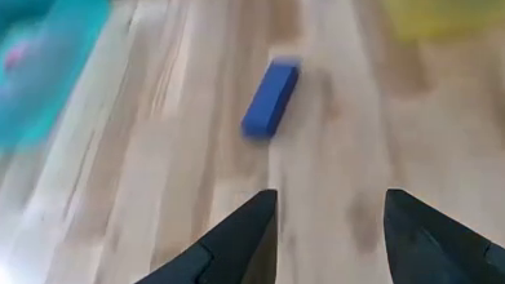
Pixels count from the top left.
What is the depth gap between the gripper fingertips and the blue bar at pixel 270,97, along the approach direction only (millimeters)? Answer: 233 mm.
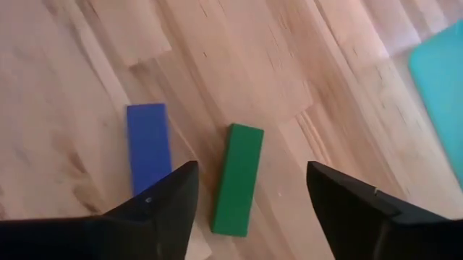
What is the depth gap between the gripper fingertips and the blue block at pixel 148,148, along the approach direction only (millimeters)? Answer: 39 mm.
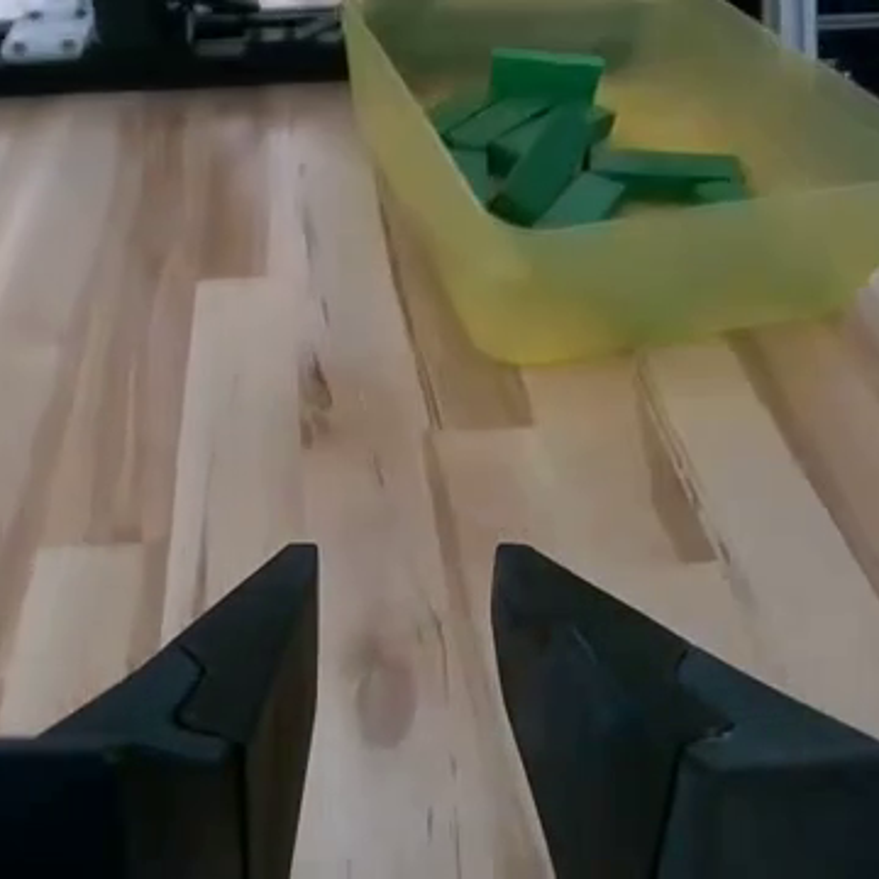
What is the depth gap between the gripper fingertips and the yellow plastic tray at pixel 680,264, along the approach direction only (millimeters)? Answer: 215 mm.
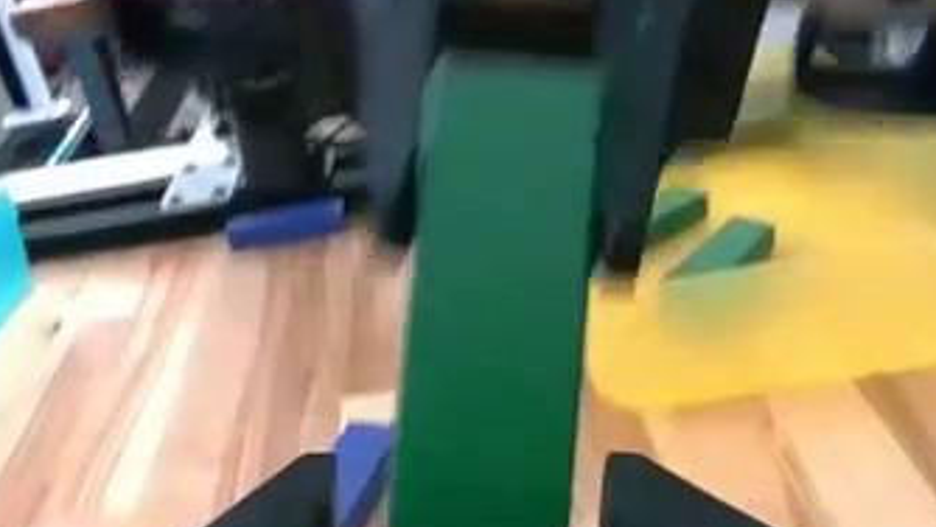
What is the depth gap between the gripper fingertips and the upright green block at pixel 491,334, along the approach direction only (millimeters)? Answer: 11 mm.
